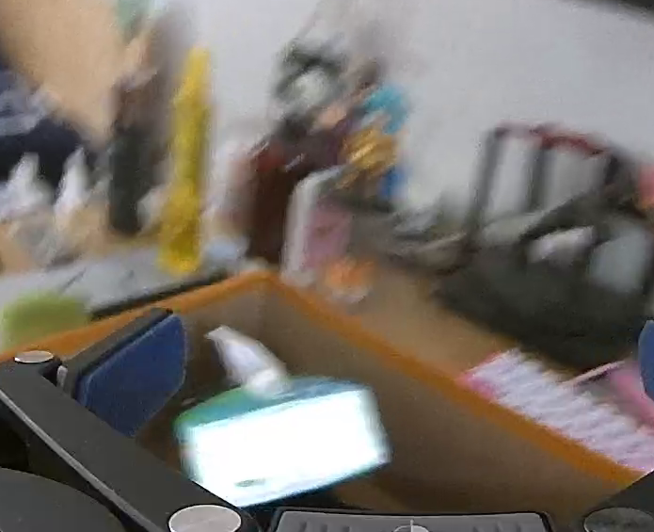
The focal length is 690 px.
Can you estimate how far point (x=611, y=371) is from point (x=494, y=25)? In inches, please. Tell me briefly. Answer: Roughly 16.9 in in a straight line.
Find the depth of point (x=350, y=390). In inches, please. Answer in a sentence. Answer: Point (x=350, y=390) sits about 14.6 in away.
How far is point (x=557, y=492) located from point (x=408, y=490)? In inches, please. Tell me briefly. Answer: Just about 4.4 in.
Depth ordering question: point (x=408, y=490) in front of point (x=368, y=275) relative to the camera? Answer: Yes
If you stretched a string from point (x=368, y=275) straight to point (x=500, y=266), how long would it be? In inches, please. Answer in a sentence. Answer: The distance is about 5.9 in.
